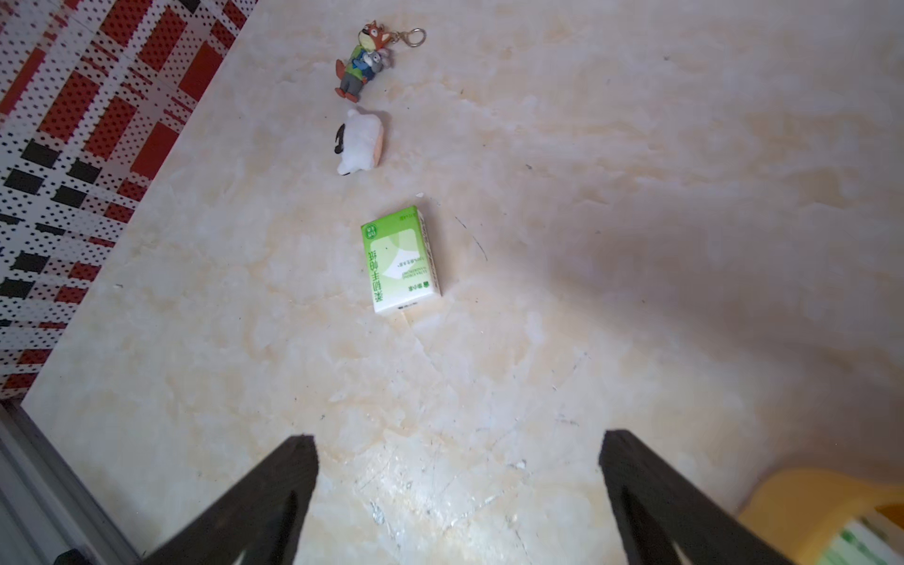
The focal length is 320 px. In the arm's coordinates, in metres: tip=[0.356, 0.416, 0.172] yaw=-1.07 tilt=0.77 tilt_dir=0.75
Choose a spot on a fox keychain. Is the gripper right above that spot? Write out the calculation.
Fox keychain: pixel (362, 58)
Going straight down, the gripper lands at: (499, 408)
Error right in the picture ≈ -0.127 m
Error up in the picture ≈ 0.311 m
Picture right, in the arm's axes = (cos(yaw), sin(yaw)) = (cos(-1.07), sin(-1.07)) = (0.480, -0.877)
Picture up, in the arm's axes = (-sin(yaw), cos(yaw)) = (0.877, 0.480)
Move = error right · picture right + error up · picture up = -0.127 · (0.480, -0.877) + 0.311 · (0.877, 0.480) = (0.212, 0.261) m
Target = tip + move = (0.356, 0.416) + (0.212, 0.261) = (0.568, 0.677) m
Distance to move = √(0.212² + 0.261²) = 0.336 m
Lined up (within 0.02 m)? 0.336 ≥ 0.02, so no
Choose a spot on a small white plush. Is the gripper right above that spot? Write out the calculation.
Small white plush: pixel (359, 142)
Going straight down, the gripper lands at: (499, 408)
Error right in the picture ≈ -0.120 m
Error up in the picture ≈ 0.215 m
Picture right, in the arm's axes = (cos(yaw), sin(yaw)) = (cos(-1.07), sin(-1.07)) = (0.480, -0.877)
Picture up, in the arm's axes = (-sin(yaw), cos(yaw)) = (0.877, 0.480)
Move = error right · picture right + error up · picture up = -0.120 · (0.480, -0.877) + 0.215 · (0.877, 0.480) = (0.131, 0.208) m
Target = tip + move = (0.356, 0.416) + (0.131, 0.208) = (0.487, 0.624) m
Distance to move = √(0.131² + 0.208²) = 0.246 m
Lined up (within 0.02 m)? 0.246 ≥ 0.02, so no
